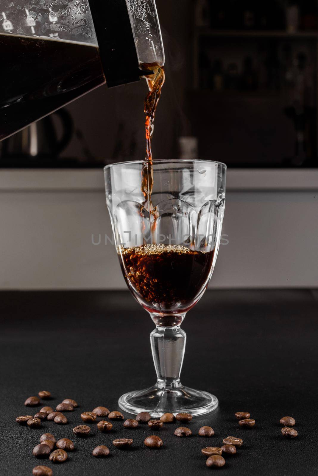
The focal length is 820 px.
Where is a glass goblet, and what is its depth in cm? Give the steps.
Location: (167, 261)
Endpoints: (165, 161), (169, 411)
Size in the image = √((169 - 165)² + (411 - 161)²) = 250 px
Actual size ≈ 16.5 cm
Distance from the camera = focal length · actual size / size in the image = 820 · 16.5 / 250 = 54.1 cm
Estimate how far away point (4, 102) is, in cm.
52.2
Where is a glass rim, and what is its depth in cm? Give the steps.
Location: (166, 162)
Endpoints: (104, 167), (223, 162)
Size in the image = √((223 - 104)² + (167 - 162)²) = 119 px
Actual size ≈ 7.7 cm
Distance from the camera = focal length · actual size / size in the image = 820 · 7.7 / 119 = 53.1 cm
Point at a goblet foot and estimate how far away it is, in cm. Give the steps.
Location: (168, 401)
Endpoints: (118, 401), (218, 401)
Size in the image = 218 - 118 = 100 px
Actual size ≈ 6.5 cm
Distance from the camera = focal length · actual size / size in the image = 820 · 6.5 / 100 = 53.3 cm
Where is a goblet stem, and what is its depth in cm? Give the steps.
Location: (168, 355)
Endpoints: (168, 327), (168, 389)
Size in the image = 389 - 327 = 62 px
Actual size ≈ 4.0 cm
Distance from the camera = focal length · actual size / size in the image = 820 · 4.0 / 62 = 52.9 cm
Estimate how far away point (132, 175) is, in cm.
53.8
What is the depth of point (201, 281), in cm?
55.0
